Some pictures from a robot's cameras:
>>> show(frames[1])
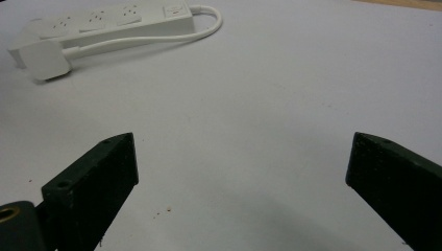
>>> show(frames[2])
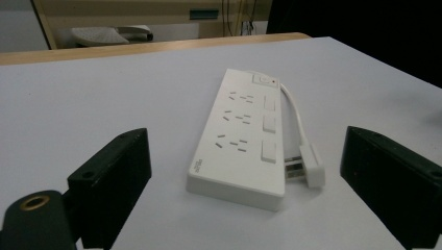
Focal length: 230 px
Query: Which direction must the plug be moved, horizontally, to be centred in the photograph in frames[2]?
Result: Left.
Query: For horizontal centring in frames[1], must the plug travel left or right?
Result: Right.
